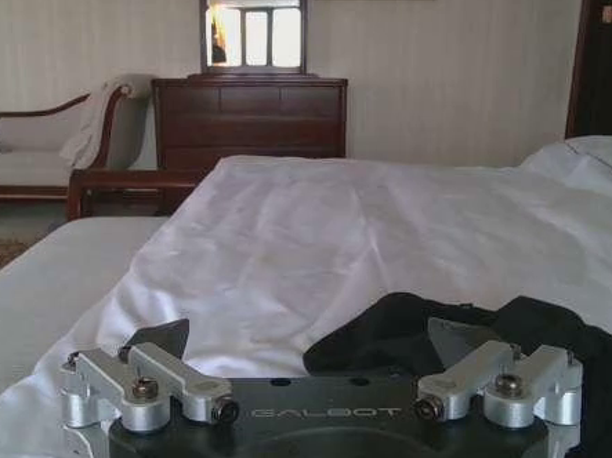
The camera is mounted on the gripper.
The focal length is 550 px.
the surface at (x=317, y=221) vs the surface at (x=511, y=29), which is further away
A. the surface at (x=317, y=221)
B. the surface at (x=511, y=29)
B

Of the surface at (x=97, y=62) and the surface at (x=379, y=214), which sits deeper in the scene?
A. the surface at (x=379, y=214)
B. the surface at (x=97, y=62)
B

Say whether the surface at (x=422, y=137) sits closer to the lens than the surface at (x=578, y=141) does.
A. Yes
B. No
B

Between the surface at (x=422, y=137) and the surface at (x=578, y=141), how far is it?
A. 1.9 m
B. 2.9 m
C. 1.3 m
A

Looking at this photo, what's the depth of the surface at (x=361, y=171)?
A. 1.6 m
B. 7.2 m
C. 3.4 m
A

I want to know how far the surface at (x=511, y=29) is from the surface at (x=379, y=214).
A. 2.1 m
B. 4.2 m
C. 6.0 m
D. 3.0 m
D

